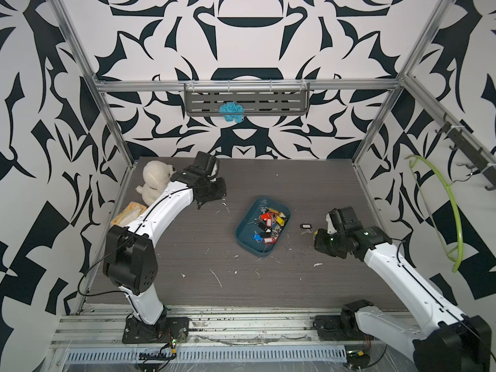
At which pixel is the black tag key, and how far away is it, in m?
(308, 228), 0.985 m
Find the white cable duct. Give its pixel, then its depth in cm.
(126, 355), 71.4 cm
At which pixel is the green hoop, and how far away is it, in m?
(457, 265), 0.657 m
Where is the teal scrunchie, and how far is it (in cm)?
(231, 111), 92.3 cm
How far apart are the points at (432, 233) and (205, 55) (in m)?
0.955
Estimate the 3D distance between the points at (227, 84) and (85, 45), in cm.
51.4
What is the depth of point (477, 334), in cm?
39.1
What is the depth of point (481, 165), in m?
0.613
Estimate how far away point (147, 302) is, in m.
0.574
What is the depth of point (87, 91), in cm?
92.7
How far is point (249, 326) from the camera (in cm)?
76.6
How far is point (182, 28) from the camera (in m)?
0.798
